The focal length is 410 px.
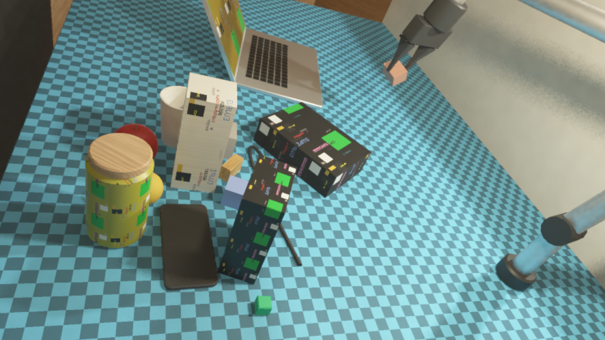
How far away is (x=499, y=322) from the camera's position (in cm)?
71.9

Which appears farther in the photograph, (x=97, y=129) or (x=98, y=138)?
(x=97, y=129)

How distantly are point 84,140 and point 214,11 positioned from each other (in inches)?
16.37

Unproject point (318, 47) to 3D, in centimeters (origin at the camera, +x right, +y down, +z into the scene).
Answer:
(5.4, -40.9, 136.7)

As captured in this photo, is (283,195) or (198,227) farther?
(198,227)

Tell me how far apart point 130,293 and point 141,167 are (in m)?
0.174

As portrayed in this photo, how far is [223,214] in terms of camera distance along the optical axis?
0.698 meters

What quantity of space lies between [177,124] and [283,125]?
21.5 centimetres

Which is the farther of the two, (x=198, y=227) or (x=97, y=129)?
(x=97, y=129)

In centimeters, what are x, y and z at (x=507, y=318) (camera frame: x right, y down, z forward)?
(36.5, 26.5, 73.2)

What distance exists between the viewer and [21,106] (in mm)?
1204

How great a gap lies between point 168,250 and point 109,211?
110 millimetres

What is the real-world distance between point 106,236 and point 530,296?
0.765 metres

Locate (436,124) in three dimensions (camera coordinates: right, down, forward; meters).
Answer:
(0.401, -0.136, 1.223)

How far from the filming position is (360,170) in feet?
2.970

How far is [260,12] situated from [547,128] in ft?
3.180

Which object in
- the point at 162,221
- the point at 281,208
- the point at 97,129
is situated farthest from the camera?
the point at 97,129

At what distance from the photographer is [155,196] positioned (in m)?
0.638

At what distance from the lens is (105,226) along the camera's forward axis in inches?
21.62

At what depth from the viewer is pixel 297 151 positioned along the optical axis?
812 millimetres

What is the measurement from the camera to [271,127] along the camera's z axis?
0.830 metres

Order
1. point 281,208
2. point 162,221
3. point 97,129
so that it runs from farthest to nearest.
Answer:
point 97,129 → point 162,221 → point 281,208

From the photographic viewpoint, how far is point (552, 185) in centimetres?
101.7
